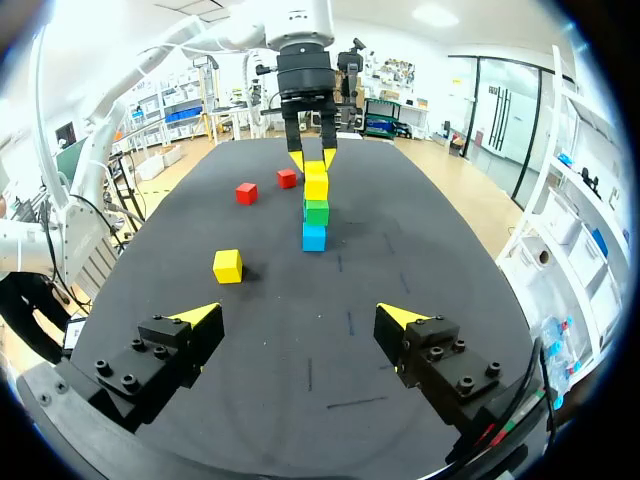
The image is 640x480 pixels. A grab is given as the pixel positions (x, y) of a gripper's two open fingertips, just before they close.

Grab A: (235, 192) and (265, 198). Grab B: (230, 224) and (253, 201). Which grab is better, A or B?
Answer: A

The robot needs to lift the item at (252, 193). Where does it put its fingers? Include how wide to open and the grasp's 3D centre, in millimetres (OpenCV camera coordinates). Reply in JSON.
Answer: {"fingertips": [[230, 200], [265, 194]], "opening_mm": 70, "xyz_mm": [-115, -70, 396]}

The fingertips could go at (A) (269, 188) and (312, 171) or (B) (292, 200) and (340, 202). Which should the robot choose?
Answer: B

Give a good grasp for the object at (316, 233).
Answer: [[297, 194], [333, 195]]

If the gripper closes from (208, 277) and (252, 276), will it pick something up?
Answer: Yes

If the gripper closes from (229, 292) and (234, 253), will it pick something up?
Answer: Yes

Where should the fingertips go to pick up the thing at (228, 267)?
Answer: [[212, 272], [250, 270]]

